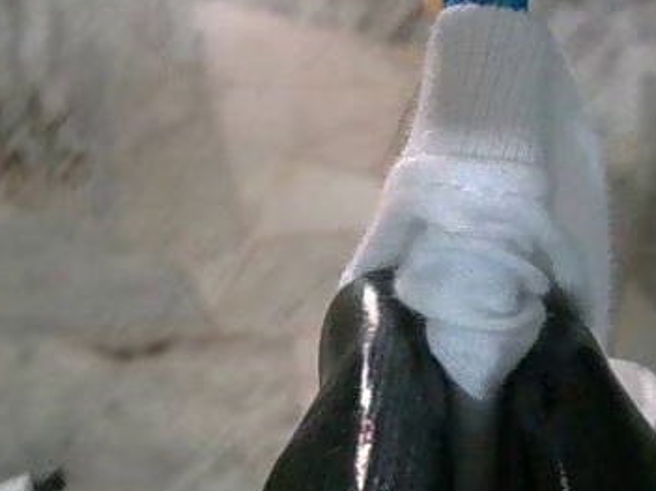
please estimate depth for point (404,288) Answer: 7.6 cm
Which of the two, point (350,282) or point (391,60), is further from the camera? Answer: point (391,60)
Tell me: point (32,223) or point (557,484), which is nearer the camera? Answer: point (557,484)
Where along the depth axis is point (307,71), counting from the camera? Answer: 96.7 cm
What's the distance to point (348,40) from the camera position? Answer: 98.6 cm
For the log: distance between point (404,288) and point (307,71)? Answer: 92.0 cm
